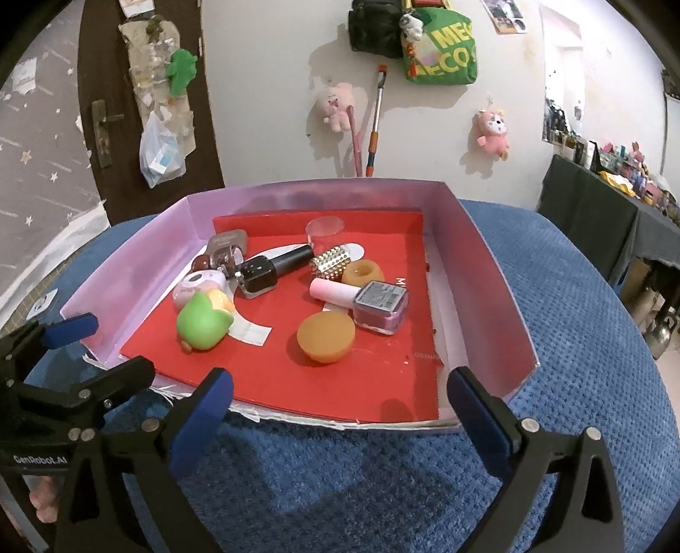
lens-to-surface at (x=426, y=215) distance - 26 centimeters
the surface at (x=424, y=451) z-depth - 11 centimeters
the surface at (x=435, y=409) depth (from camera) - 13 centimeters
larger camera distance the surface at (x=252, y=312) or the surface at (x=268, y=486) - the surface at (x=252, y=312)
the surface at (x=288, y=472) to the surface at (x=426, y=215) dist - 26 centimeters
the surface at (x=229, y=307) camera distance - 18 centimeters
